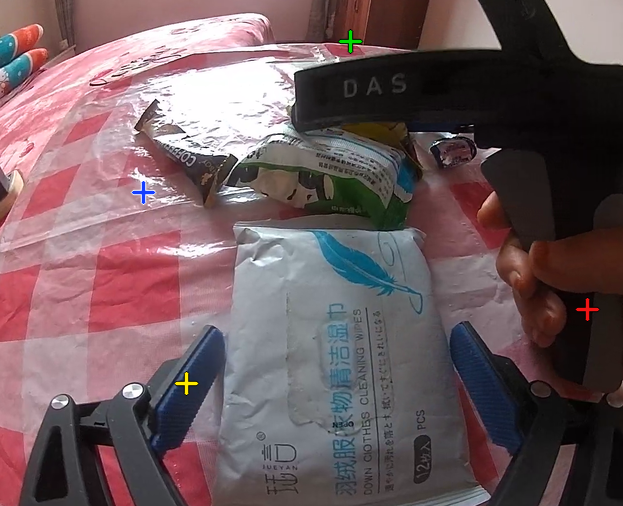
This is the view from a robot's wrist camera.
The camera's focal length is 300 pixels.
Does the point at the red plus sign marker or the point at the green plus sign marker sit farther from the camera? the point at the green plus sign marker
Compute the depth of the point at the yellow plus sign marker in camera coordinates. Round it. ~8 centimeters
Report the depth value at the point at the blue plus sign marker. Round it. ~18 centimeters
